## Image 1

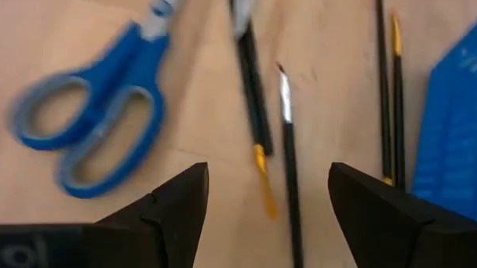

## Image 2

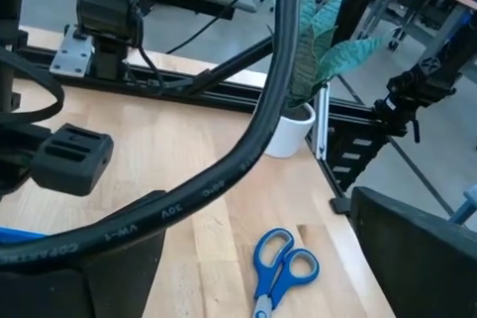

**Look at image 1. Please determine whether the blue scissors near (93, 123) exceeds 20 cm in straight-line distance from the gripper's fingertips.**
No.

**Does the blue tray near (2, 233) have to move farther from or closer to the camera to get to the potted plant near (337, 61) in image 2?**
Farther.

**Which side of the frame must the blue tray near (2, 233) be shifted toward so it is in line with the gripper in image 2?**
Right.

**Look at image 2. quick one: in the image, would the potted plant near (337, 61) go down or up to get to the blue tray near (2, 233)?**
Down.

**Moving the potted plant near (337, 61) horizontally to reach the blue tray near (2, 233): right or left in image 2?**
Left.

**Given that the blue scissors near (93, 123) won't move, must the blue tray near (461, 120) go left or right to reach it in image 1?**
Left.

